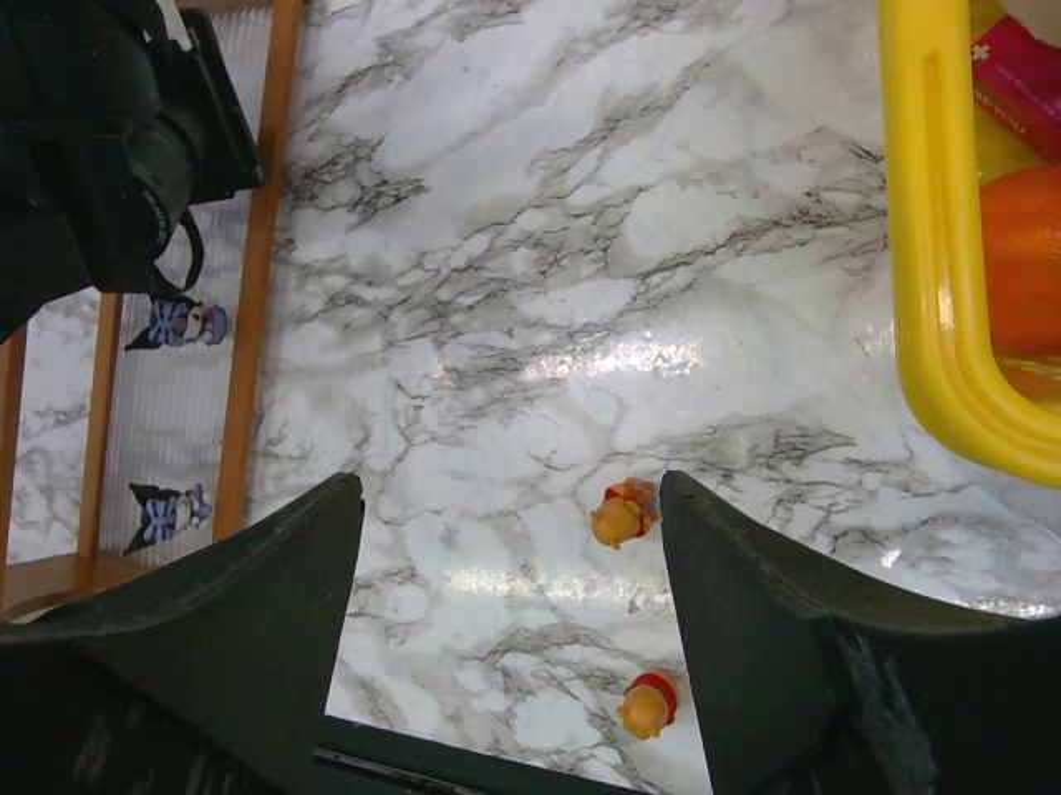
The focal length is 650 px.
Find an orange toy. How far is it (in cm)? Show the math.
Location: (1018, 202)
Edges: (1021, 171), (1021, 355)
Apparent size = 355 - 171 = 184 px
True size ~ 7.2 cm
Depth = focal length * true size / apparent size = 650 * 7.2 / 184 = 25.4 cm
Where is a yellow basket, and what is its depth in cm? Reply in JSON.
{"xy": [992, 409], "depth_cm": 10.8}
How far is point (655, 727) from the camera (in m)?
0.33
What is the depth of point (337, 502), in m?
0.13
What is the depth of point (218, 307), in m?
0.48
